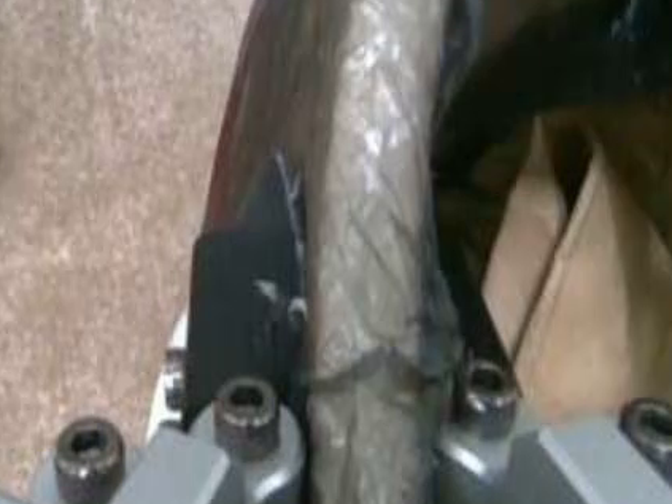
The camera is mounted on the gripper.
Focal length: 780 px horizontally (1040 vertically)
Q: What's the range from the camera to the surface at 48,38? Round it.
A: 64 cm
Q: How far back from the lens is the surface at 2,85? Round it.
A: 61 cm
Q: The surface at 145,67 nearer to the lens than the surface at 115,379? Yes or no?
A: no
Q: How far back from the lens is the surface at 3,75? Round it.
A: 61 cm
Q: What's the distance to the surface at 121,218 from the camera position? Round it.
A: 57 cm
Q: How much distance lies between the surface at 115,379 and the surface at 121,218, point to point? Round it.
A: 10 cm
